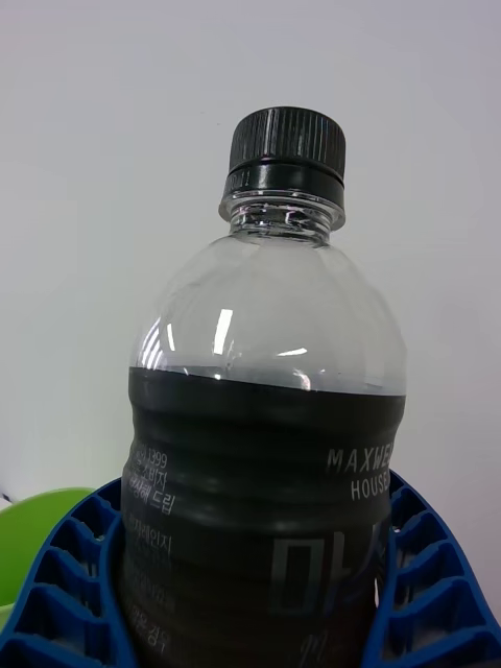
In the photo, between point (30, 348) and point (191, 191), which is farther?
point (30, 348)

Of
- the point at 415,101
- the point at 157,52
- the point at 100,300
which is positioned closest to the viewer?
the point at 415,101

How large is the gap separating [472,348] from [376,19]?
0.30 metres

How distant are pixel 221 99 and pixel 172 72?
0.216 feet

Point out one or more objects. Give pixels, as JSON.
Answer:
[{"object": "black cap", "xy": [287, 153]}]

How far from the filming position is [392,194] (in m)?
0.37

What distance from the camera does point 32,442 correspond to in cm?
69.4

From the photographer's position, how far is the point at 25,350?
2.101ft

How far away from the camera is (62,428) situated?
0.66 metres

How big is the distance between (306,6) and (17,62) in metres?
0.36

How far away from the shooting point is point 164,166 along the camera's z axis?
0.46m

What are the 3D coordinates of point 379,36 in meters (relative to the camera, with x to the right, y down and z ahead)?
(0.117, -0.263, 0.354)

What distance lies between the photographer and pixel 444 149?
1.141 feet

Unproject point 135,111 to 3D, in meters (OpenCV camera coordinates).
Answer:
(-0.124, -0.252, 0.454)

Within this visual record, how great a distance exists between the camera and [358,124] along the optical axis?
0.38 metres

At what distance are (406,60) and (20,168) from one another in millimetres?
470

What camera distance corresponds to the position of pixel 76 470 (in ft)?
2.19

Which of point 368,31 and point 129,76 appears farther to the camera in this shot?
point 129,76
